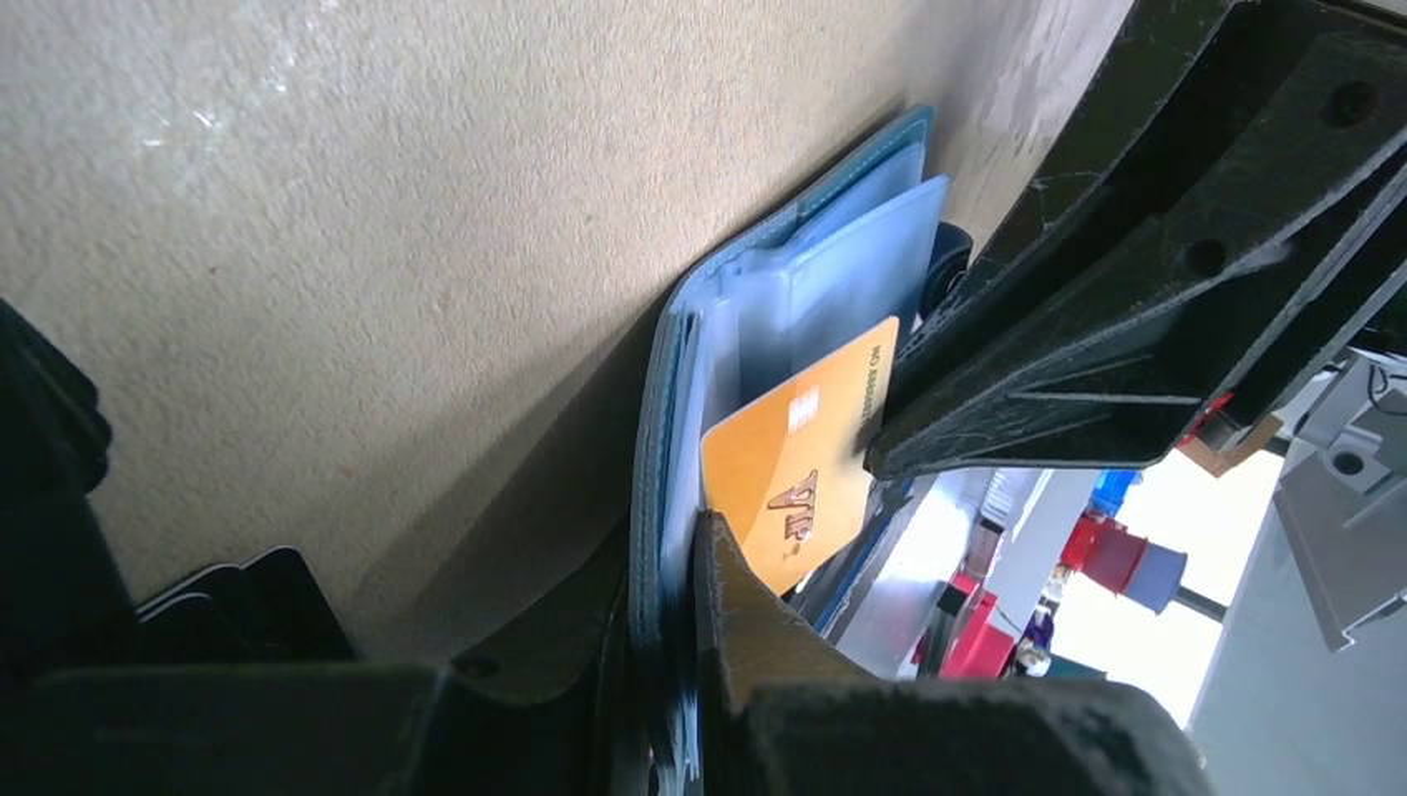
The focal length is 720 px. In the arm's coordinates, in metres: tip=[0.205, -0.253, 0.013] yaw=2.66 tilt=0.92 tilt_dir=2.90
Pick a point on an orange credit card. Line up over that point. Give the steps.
Orange credit card: at (783, 451)
Going straight down, the gripper lands at: (640, 499)
Offset right in the picture: about 0.023 m
Offset up in the picture: about 0.008 m
Picture right, in the arm's axes = (cos(yaw), sin(yaw)) = (cos(2.66), sin(2.66)) = (-0.886, 0.463)
Picture up, in the arm's axes = (-sin(yaw), cos(yaw)) = (-0.463, -0.886)
Move = offset right * picture right + offset up * picture up = 0.023 * (-0.886, 0.463) + 0.008 * (-0.463, -0.886) = (-0.024, 0.004) m
Target = tip + move = (0.205, -0.253) + (-0.024, 0.004) = (0.181, -0.249) m
Length of the move = sqrt((-0.024)^2 + 0.004^2) = 0.024 m
Lined up before the move (within 0.02 m)? 0.024 >= 0.02, so no
